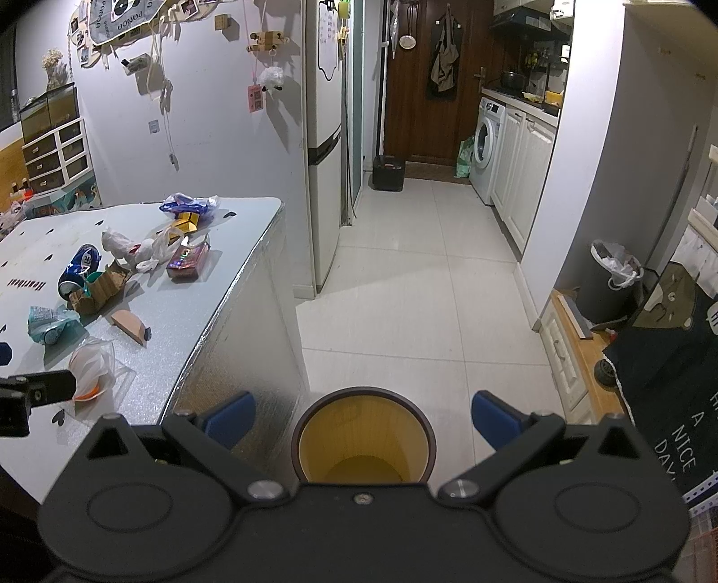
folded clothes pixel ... Not in this picture
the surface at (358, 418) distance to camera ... 0.67 metres
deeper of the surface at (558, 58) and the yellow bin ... The surface at (558, 58)
